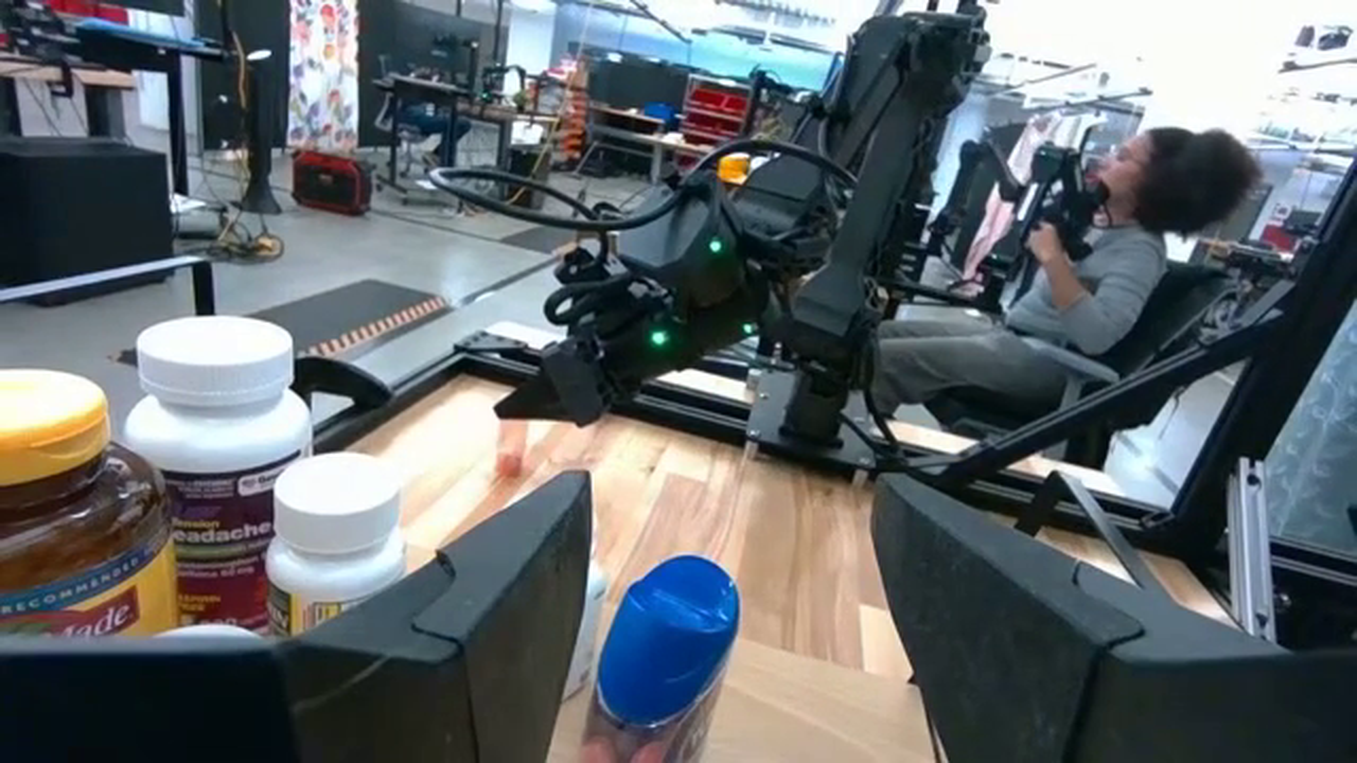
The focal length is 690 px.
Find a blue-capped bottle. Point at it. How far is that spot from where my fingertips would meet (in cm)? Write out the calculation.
Where the fingertips would meet: at (746, 506), depth ≈ 11.0 cm
Blue-capped bottle: at (675, 624), depth ≈ 22.2 cm
Forward = object depth - fingertip depth = 22.2 - 11.0 = 11.2 cm
Right of the fingertips ≈ -1.3 cm
Down from the fingertips ≈ 5.8 cm
Straight-line distance = √(forward² + right² + down²) = √(11.2² + (-1.3)² + 5.8²) = 12.7 cm
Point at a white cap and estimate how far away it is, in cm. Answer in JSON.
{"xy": [215, 361], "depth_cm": 24.9}
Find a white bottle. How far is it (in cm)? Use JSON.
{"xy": [336, 552], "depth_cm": 24.6}
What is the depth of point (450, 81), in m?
4.70
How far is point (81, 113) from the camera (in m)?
2.90
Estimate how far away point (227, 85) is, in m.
3.62
